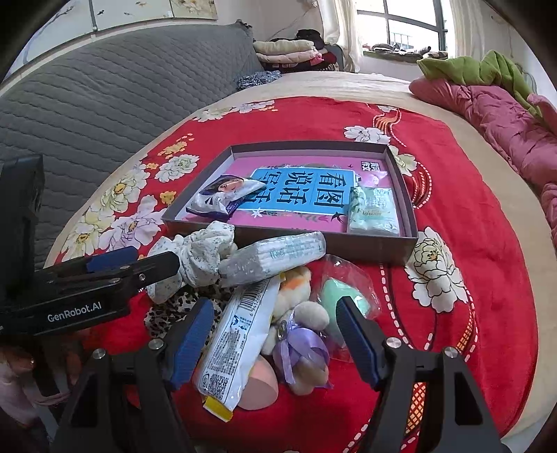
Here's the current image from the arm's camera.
1. How far away from the viewer does the scrunchie @ (198, 254) sit?
A. 10.4 in
B. 6.4 in
B.
2. Looking at this photo, what's the depth of point (242, 298)?
A. 6.0 in
B. 3.4 in
A.
3. How much is the distance from the long white packet @ (240, 345) to the scrunchie @ (198, 254)?
A. 0.7 in
B. 1.5 in
C. 3.1 in
D. 6.4 in
C.
4. How far back from the lens is point (429, 283)?
A. 9.6 in
B. 6.4 in
B.
5. How much deeper does point (293, 177) sit in the image than the long white packet @ (240, 345)?
A. 11.9 in
B. 7.5 in
B.
